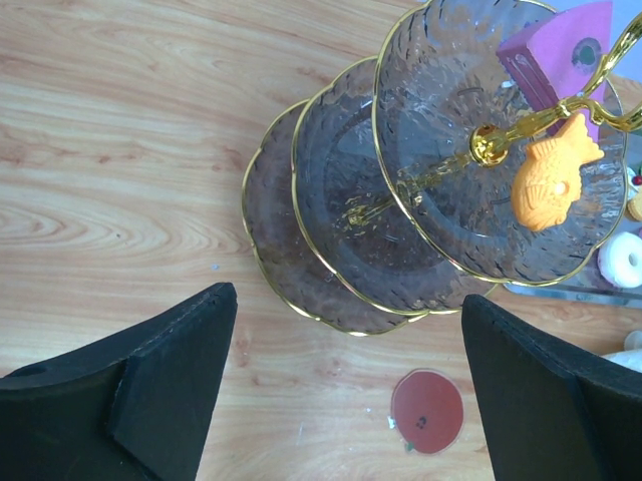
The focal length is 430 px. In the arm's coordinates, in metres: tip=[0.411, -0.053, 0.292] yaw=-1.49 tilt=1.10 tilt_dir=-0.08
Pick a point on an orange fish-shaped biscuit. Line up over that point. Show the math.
Orange fish-shaped biscuit: pixel (547, 180)
Spot straight below the gripper: (258, 318)
Error right in the image ≈ 0.115 m
Error up in the image ≈ 0.068 m
Image right, in the arm's axes = (cos(yaw), sin(yaw)) = (cos(-1.49), sin(-1.49)) = (0.081, -0.997)
Image up, in the arm's axes = (-sin(yaw), cos(yaw)) = (0.997, 0.081)
Move = error right · image right + error up · image up = 0.115 · (0.081, -0.997) + 0.068 · (0.997, 0.081) = (0.077, -0.109) m
Target = tip + move = (0.411, -0.053) + (0.077, -0.109) = (0.488, -0.162) m
Length of the move = √(0.077² + (-0.109)²) = 0.133 m
Lined up to begin with (within 0.02 m)? 0.133 ≥ 0.02, so no
